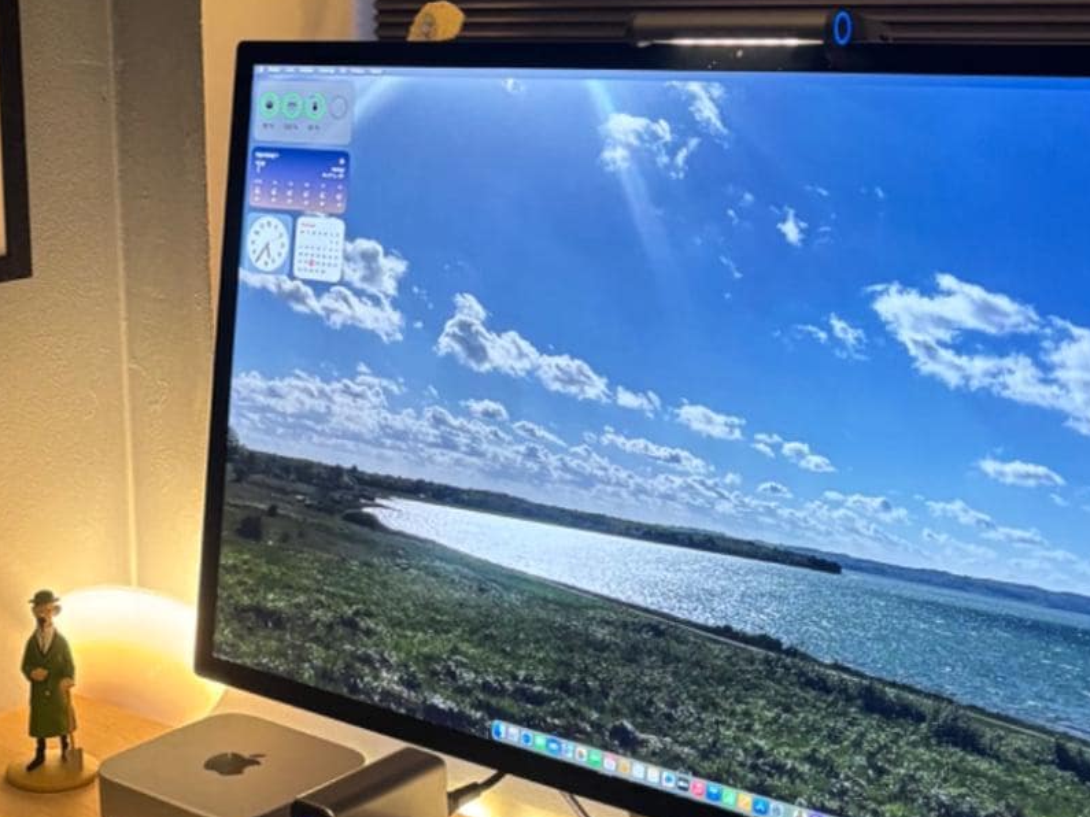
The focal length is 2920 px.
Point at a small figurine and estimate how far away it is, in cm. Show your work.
Location: (51, 701)
Endpoints: (45, 590), (54, 784)
Size in the image = √((54 - 45)² + (784 - 590)²) = 194 px
Actual size ≈ 13.2 cm
Distance from the camera = focal length × actual size / size in the image = 2920 × 13.2 / 194 = 198.7 cm
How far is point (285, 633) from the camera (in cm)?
178.3
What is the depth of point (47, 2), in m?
2.232
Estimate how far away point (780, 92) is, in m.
1.540
